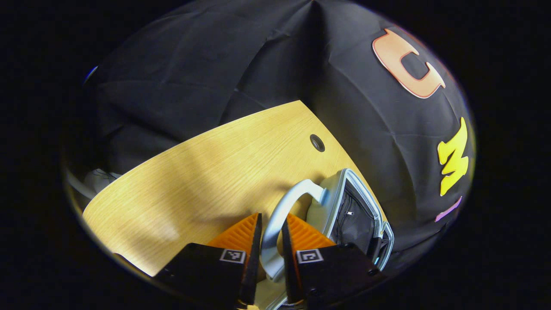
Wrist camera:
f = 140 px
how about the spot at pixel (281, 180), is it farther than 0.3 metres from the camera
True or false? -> False
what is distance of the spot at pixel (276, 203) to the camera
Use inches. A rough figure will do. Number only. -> 6
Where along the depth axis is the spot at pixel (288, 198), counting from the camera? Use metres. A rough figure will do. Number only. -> 0.12
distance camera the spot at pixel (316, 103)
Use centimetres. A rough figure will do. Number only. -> 38
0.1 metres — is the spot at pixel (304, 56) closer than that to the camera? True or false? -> False
